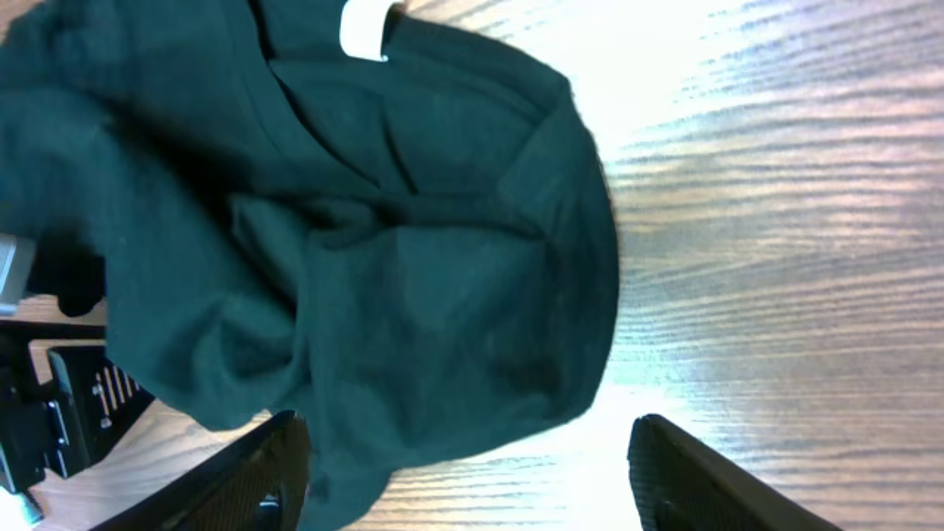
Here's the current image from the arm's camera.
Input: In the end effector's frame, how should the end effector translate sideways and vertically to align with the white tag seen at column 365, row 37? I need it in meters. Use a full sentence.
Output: The in-plane displacement from the gripper axis to the white tag seen at column 365, row 37 amounts to 0.050 m to the left and 0.075 m up.
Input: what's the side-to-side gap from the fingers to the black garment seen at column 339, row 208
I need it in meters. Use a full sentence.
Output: To be in line with the black garment seen at column 339, row 208, the fingertips should slide 0.068 m to the left.
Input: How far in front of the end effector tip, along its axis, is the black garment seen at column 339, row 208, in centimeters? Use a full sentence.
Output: The forward offset of the black garment seen at column 339, row 208 from the gripper's fingertips along the approach axis is 16.9 cm.
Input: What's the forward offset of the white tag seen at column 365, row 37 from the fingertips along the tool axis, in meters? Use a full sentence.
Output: The forward distance from the fingertips along the approach axis to the white tag seen at column 365, row 37 is 0.177 m.
